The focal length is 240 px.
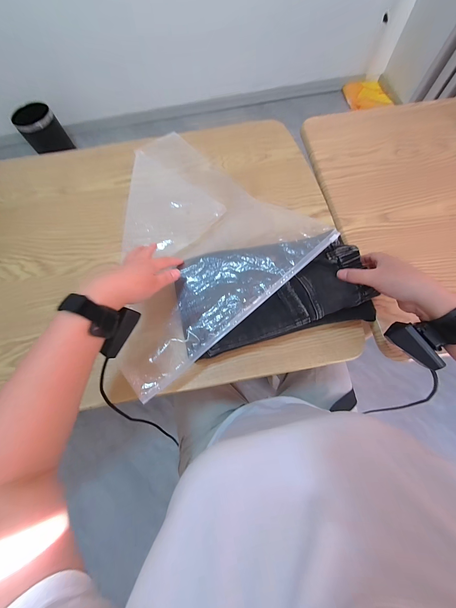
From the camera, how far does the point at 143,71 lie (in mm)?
1629

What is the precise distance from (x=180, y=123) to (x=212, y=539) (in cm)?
232.3

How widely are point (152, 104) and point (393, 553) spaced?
2.384 metres

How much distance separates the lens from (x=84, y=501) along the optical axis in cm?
91.1

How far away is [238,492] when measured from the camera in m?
0.206

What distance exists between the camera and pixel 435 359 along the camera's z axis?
0.995 feet

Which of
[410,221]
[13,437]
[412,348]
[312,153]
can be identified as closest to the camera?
[13,437]

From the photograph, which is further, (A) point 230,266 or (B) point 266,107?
(B) point 266,107

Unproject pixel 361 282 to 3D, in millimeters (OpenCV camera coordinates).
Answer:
(194, -32, 343)

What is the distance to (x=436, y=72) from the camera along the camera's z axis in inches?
46.76

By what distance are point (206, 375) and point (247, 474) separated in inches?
7.25

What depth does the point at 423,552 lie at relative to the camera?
14.5 centimetres

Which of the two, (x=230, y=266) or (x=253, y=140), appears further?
(x=253, y=140)

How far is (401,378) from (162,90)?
231.8 centimetres

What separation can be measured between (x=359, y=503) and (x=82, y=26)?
251.2cm

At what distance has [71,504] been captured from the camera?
35.16 inches

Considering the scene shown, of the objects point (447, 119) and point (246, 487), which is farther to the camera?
point (447, 119)

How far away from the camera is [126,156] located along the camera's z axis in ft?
1.842

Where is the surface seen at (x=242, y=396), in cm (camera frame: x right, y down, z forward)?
(3.7, 24.4, 62.1)

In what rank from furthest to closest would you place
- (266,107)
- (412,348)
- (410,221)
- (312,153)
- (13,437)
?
(266,107) → (312,153) → (410,221) → (412,348) → (13,437)

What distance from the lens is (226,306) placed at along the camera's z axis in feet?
1.207

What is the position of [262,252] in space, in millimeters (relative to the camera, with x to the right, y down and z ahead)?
(56, -84, 387)

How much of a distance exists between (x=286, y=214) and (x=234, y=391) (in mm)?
445
